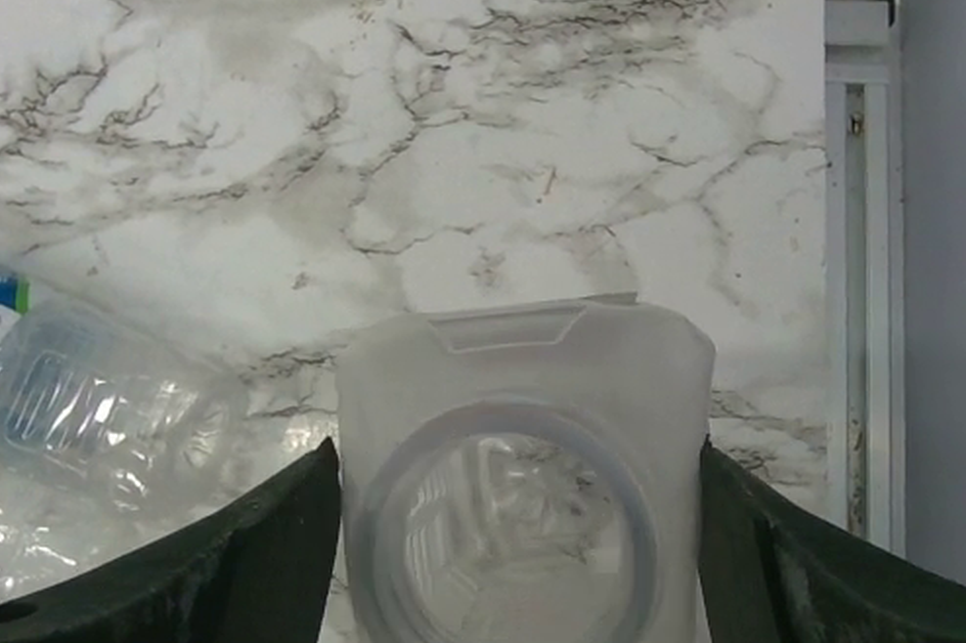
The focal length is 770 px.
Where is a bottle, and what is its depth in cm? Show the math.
Position in the image: (34, 384)
Endpoints: (19, 471), (87, 305)
Apparent size = √((87 - 19)² + (471 - 305)²) = 179 px
Physical size ≈ 6.1 cm
Distance = focal length × physical size / apparent size = 770 × 6.1 / 179 = 26.2 cm
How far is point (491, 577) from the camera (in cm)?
14.1
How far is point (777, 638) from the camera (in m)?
0.09
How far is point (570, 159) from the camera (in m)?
0.33
